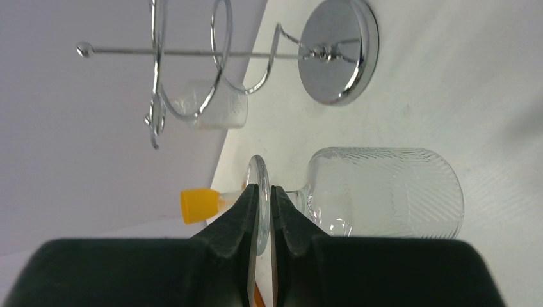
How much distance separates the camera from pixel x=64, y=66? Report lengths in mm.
approximately 511 millimetres
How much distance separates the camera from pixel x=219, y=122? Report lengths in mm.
approximately 372 millimetres
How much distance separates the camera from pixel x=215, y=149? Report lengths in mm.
approximately 883 millimetres
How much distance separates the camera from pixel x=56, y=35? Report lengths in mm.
approximately 467 millimetres
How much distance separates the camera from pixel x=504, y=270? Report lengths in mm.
approximately 239 millimetres
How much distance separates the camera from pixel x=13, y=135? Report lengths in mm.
approximately 576 millimetres
